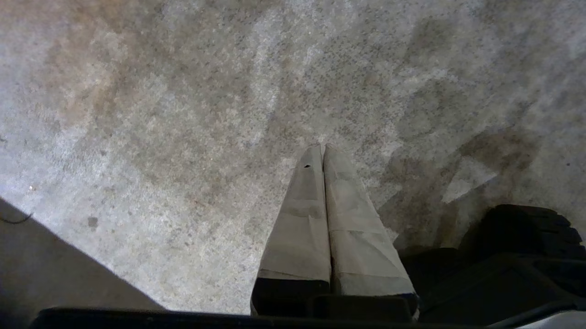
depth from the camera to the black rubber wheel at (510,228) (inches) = 16.9
